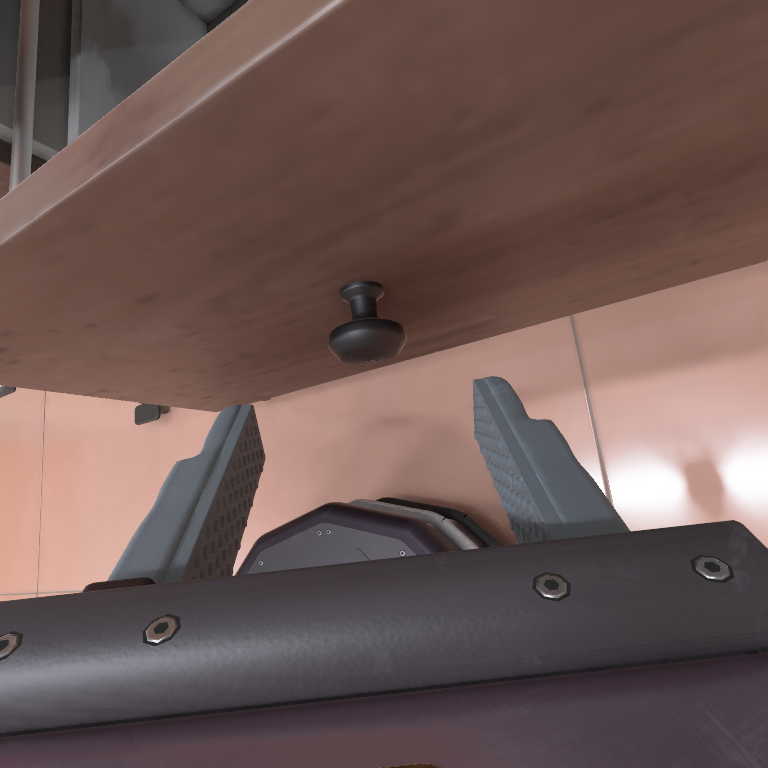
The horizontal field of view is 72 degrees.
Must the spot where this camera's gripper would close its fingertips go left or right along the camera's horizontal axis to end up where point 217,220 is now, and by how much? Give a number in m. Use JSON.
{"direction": "left", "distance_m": 0.048}

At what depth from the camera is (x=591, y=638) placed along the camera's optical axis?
60 millimetres

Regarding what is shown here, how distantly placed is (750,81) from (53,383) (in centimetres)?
35.4

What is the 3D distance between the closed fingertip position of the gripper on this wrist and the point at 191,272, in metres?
0.095

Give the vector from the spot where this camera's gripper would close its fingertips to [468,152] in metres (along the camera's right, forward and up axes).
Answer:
(0.030, -0.012, 0.077)

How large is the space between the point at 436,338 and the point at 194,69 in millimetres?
211

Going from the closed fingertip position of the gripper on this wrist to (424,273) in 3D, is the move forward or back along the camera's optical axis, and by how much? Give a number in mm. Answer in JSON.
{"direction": "forward", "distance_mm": 63}

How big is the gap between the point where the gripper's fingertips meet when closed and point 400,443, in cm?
81.6

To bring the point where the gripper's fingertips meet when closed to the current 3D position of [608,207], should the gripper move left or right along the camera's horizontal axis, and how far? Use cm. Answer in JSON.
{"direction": "right", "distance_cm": 8.6}

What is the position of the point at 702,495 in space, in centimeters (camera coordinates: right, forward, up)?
(43.1, 71.4, -15.1)

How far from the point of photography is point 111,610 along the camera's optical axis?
2.82 inches

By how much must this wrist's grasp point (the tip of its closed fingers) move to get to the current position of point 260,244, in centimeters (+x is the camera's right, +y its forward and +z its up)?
(-3.9, 2.5, 6.1)

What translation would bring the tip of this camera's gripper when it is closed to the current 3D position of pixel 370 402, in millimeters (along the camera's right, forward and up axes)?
(-21, 858, -25)

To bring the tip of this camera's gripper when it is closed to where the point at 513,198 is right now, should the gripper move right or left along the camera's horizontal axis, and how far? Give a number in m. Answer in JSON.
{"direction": "right", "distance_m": 0.049}

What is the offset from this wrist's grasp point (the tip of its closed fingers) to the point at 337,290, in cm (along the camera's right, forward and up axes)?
(-1.5, 7.0, 5.2)

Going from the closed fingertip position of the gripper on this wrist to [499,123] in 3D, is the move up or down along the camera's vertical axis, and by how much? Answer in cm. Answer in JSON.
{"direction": "up", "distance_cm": 8.1}

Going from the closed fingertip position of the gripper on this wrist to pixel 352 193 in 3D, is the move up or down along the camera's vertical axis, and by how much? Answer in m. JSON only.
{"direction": "up", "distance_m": 0.070}

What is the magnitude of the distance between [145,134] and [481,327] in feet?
0.691

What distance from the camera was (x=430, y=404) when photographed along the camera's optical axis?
3.122ft

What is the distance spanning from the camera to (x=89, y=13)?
0.372m
